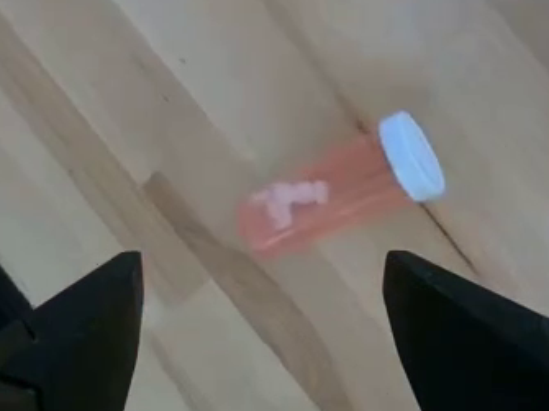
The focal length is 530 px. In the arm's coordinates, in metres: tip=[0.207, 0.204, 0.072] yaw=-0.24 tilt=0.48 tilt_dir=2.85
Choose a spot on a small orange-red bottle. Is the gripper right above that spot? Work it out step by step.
Small orange-red bottle: pixel (377, 174)
Going straight down, the gripper lands at: (365, 178)
Error right in the picture ≈ 0.004 m
Error up in the picture ≈ 0.002 m
Picture right, in the arm's axes = (cos(yaw), sin(yaw)) = (cos(-0.24), sin(-0.24)) = (0.971, -0.238)
Picture up, in the arm's axes = (-sin(yaw), cos(yaw)) = (0.238, 0.971)
Move = error right · picture right + error up · picture up = 0.004 · (0.971, -0.238) + 0.002 · (0.238, 0.971) = (0.004, 0.001) m
Target = tip + move = (0.207, 0.204) + (0.004, 0.001) = (0.211, 0.205) m
Distance to move = √(0.004² + 0.001²) = 0.004 m
Lined up (within 0.02 m)? 0.004 < 0.02, so yes
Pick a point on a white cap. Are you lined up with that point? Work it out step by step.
White cap: pixel (405, 144)
Going straight down, the gripper lands at: (365, 178)
Error right in the picture ≈ 0.013 m
Error up in the picture ≈ 0.015 m
Picture right, in the arm's axes = (cos(yaw), sin(yaw)) = (cos(-0.24), sin(-0.24)) = (0.971, -0.238)
Picture up, in the arm's axes = (-sin(yaw), cos(yaw)) = (0.238, 0.971)
Move = error right · picture right + error up · picture up = 0.013 · (0.971, -0.238) + 0.015 · (0.238, 0.971) = (0.016, 0.011) m
Target = tip + move = (0.207, 0.204) + (0.016, 0.011) = (0.223, 0.215) m
Distance to move = √(0.016² + 0.011²) = 0.019 m
Lined up (within 0.02 m)? 0.019 < 0.02, so yes
